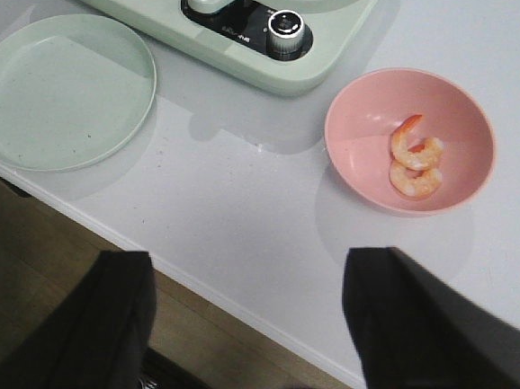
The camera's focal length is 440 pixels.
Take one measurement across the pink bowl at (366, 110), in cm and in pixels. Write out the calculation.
Actual size ≈ 13.2 cm
Opposite edges: (326, 141), (494, 141)
Size in the image = 494 − 326 = 168 px
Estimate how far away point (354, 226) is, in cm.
39.1
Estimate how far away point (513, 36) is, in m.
0.471
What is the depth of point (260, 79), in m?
0.402
